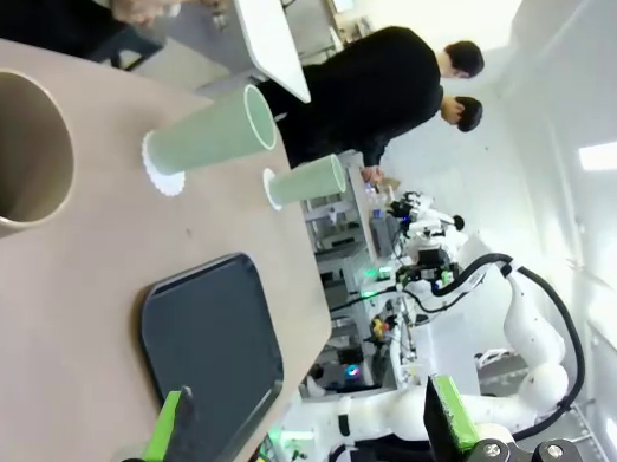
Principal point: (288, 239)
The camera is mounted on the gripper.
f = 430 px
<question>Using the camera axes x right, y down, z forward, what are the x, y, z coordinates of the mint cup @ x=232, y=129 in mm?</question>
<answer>(-67, -135, 511)</answer>
